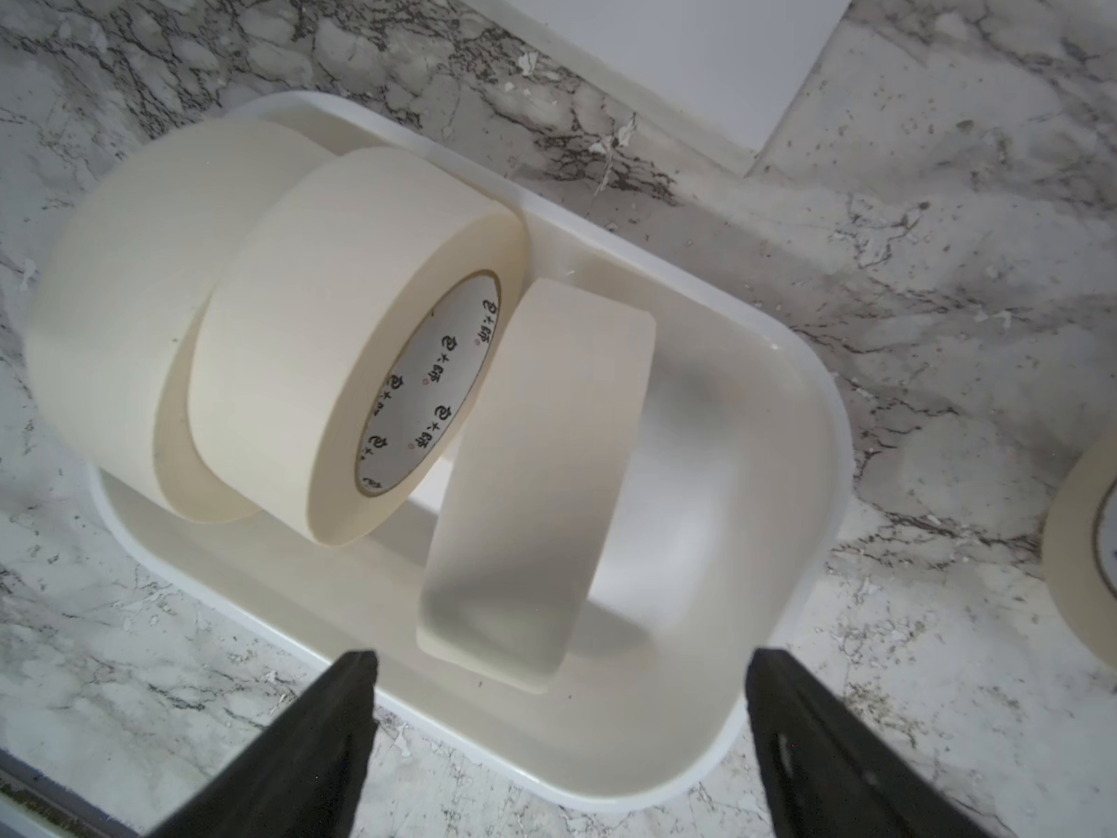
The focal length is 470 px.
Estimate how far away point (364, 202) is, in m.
0.11
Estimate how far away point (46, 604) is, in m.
0.23
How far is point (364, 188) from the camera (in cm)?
11.6
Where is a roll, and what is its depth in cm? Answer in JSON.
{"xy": [368, 292], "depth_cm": 10.5}
